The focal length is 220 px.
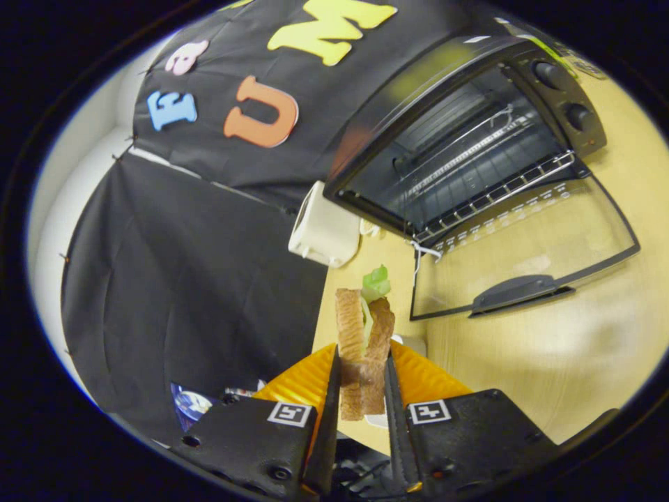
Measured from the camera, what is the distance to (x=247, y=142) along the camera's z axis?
747 mm

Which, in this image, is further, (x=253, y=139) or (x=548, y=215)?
(x=253, y=139)

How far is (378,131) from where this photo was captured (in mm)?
187

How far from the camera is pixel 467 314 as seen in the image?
0.235 meters

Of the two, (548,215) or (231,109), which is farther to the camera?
(231,109)

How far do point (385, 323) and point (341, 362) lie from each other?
37 millimetres

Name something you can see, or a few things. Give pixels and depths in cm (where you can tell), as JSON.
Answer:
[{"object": "wire rack", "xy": [503, 192]}, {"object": "white wall", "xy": [67, 209]}, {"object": "sandwich", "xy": [364, 341], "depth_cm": 11.7}]

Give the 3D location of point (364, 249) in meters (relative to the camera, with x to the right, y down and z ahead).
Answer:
(0.074, -0.003, 0.558)

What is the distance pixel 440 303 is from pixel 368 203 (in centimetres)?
18.8

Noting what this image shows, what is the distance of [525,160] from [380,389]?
312 millimetres

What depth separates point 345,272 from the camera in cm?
59.6

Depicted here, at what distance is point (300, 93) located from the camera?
1.773 ft

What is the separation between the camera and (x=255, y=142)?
29.23 inches

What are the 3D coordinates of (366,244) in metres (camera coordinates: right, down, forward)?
(0.079, -0.019, 0.556)

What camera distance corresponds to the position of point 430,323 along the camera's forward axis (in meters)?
0.284

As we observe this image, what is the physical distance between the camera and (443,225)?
0.946 ft

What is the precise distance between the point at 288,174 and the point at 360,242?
0.500 m

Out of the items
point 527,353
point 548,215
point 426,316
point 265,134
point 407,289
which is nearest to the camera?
point 527,353
